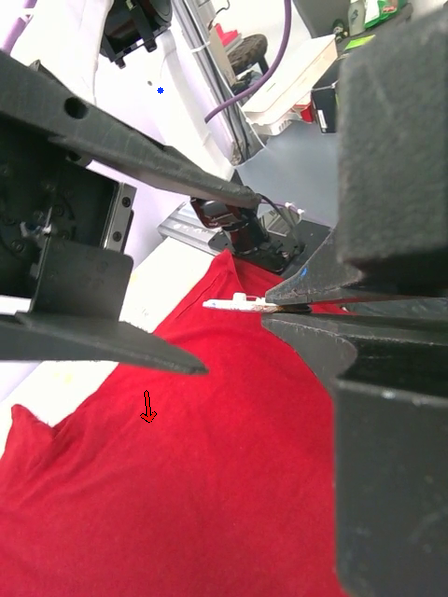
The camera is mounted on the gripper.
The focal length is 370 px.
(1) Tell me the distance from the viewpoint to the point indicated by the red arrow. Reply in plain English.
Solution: Measured from the camera, the point indicated by the red arrow is 51.4 cm away.
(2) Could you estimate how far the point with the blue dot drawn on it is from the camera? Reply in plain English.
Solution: From the viewpoint of this photo, the point with the blue dot drawn on it is 45.1 cm away.
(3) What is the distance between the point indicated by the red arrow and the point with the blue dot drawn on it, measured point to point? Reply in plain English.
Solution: Between the point indicated by the red arrow and the point with the blue dot drawn on it, the distance is 43.6 cm.
